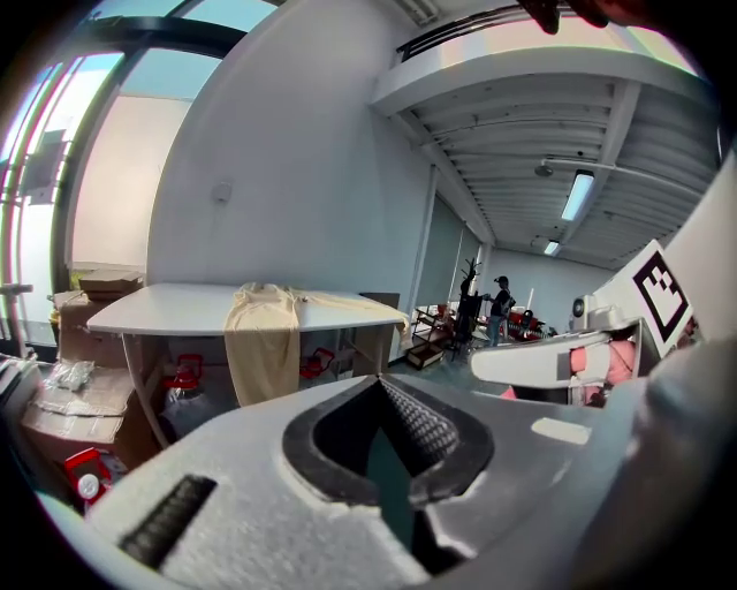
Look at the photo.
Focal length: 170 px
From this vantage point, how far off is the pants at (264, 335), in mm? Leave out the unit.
419
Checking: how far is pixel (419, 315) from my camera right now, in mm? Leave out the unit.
2394
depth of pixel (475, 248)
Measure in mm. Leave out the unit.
4236
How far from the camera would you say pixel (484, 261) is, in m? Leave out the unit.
4.451
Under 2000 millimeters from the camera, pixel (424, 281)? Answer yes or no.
no
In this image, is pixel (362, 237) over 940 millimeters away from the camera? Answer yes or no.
yes
